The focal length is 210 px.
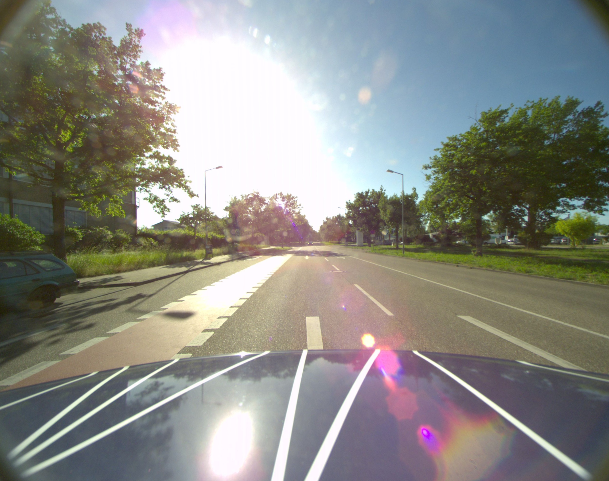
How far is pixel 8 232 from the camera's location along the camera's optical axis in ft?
33.5

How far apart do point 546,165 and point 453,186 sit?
4887 mm

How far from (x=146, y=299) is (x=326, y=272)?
7440 millimetres

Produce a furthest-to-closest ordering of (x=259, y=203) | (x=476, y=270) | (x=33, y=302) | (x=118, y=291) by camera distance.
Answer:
(x=259, y=203), (x=476, y=270), (x=118, y=291), (x=33, y=302)

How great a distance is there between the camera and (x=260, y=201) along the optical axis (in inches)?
1697

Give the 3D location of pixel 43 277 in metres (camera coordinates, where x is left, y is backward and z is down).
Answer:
(6.72, -5.49, 0.90)

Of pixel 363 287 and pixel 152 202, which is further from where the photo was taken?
pixel 152 202

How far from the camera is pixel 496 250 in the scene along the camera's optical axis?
21.6 meters

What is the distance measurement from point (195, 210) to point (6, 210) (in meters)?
12.1

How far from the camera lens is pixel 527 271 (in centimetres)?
980

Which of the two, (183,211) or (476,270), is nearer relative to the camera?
(476,270)

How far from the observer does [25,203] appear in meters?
15.4

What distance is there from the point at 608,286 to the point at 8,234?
24584 millimetres

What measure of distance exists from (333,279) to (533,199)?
41.2ft

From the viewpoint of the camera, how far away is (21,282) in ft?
17.0

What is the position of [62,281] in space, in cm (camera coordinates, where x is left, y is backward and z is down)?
(677, -594, 107)

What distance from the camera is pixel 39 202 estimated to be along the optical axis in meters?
16.2

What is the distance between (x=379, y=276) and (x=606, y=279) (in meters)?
7.79

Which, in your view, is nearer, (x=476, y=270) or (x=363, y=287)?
(x=363, y=287)

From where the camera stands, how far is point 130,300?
669cm

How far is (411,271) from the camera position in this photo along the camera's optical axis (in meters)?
11.7

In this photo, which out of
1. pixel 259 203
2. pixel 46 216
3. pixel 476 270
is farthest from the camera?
pixel 259 203

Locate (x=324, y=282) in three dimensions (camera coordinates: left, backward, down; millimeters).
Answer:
(-741, -8504, 1564)
